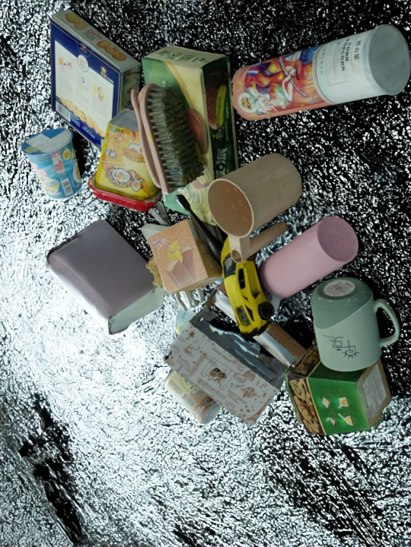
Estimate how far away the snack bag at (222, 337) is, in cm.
124.2
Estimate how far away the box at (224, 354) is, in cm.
109.2
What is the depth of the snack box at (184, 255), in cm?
107.7
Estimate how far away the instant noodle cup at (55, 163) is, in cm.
131.7
